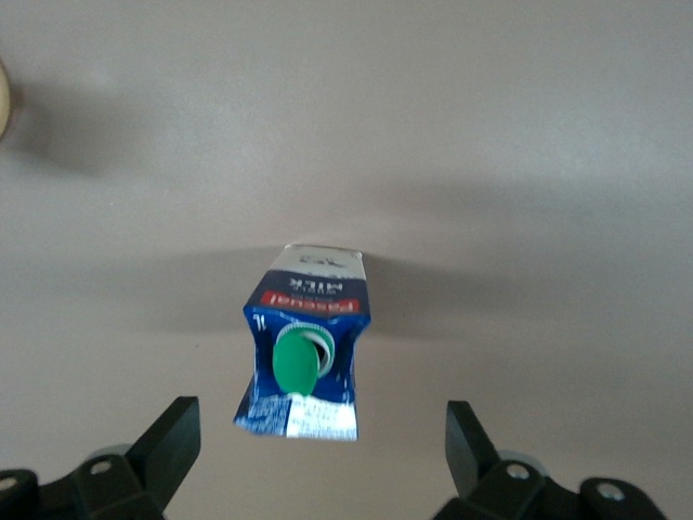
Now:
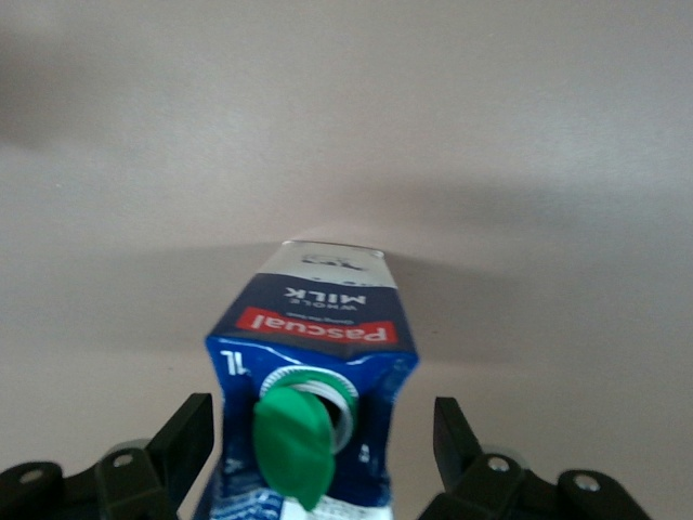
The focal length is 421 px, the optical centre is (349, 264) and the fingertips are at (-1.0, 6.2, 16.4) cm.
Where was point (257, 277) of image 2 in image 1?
[268, 272]
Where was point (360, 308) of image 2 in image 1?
[338, 292]
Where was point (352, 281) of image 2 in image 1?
[335, 274]
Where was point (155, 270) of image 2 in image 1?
[185, 268]
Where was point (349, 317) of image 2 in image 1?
[331, 297]
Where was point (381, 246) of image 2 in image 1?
[362, 248]
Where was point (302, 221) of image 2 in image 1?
[301, 229]
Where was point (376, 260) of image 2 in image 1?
[355, 259]
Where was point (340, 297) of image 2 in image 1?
[326, 285]
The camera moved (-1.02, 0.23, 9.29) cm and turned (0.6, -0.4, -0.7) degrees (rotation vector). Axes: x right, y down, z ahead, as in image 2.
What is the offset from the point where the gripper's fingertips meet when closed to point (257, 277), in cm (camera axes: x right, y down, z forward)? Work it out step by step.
In image 1: (268, 272)
Lens distortion: small
With the camera's turn undone = (268, 272) rotated by (-0.6, 0.4, 0.7) degrees = (271, 275)
Parallax in x = 271 - 257 = 14 px
Pixels from centre = 271 - 349 = -78 px
Depth = (focal length × move right - pixels from centre × move ahead) / parallax = (421 × (-1.02) - (-78) × 9.29) / 14 = (-429.42 - (-724.62)) / 14 = 295.2 / 14 = 21.1 cm
Right of the camera = (x - centre x) × depth / focal length = (257 - 349) × 21.1 / 421 = -4.6 cm
Down from the camera = (y - centre y) × depth / focal length = (277 - 264) × 21.1 / 421 = 0.7 cm
From the fingertips = (right, down, depth) - fingertips = (-4.6, 0.7, 21.1) - (-1.0, 6.2, 16.4) = (-3.6, -5.5, 4.7) cm
Would closing now pinch that exact spot? no
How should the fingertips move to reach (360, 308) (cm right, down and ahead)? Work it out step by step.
In image 1: (338, 292)
Lens distortion: small, but the point shifts too little to triangulate reliably
Depth ≈ 18.7 cm
Right of the camera = (x - centre x) × depth / focal length = (360 - 349) × 18.7 / 421 = 0.5 cm
Down from the camera = (y - centre y) × depth / focal length = (308 - 264) × 18.7 / 421 = 2.0 cm
From the fingertips = (right, down, depth) - fingertips = (0.5, 2.0, 18.7) - (-1.0, 6.2, 16.4) = (1.5, -4.2, 2.3) cm
Would closing now pinch that exact spot? no
